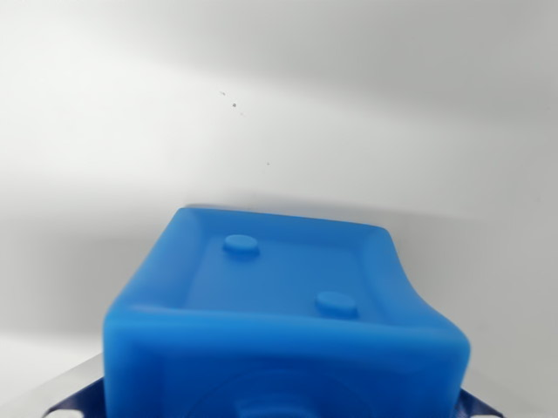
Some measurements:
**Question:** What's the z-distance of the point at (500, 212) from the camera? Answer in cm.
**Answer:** 11.2 cm

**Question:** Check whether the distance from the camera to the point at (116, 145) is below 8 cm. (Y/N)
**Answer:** N

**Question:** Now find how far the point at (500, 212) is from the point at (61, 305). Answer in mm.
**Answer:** 118 mm

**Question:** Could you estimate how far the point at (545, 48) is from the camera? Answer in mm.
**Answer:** 101 mm

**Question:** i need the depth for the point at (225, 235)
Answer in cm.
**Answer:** 9.9 cm

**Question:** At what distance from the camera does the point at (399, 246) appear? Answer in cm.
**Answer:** 11.5 cm

